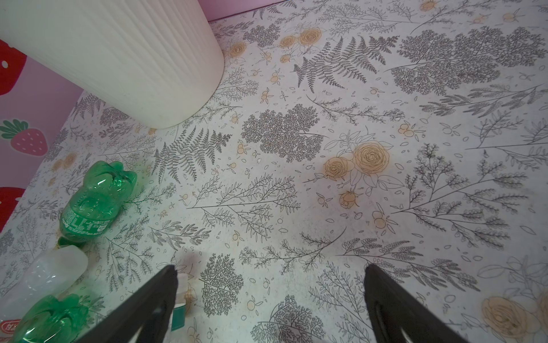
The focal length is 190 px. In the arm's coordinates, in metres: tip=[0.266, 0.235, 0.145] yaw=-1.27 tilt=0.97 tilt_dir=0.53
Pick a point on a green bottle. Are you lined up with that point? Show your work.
Green bottle: at (90, 212)
Spot straight below the gripper: (308, 273)
Offset right in the picture ≈ -0.298 m
Offset up in the picture ≈ 0.076 m
Picture right, in the arm's axes = (cos(yaw), sin(yaw)) = (cos(-1.27), sin(-1.27)) = (0.296, -0.955)
Picture up, in the arm's axes = (-sin(yaw), cos(yaw)) = (0.955, 0.296)
Move = offset right * picture right + offset up * picture up = -0.298 * (0.296, -0.955) + 0.076 * (0.955, 0.296) = (-0.016, 0.307) m
New position = tip + move = (0.266, 0.235) + (-0.016, 0.307) = (0.250, 0.542) m
Length of the move = sqrt((-0.016)^2 + 0.307^2) = 0.307 m
Lined up (within 0.02 m)? 0.307 >= 0.02, so no
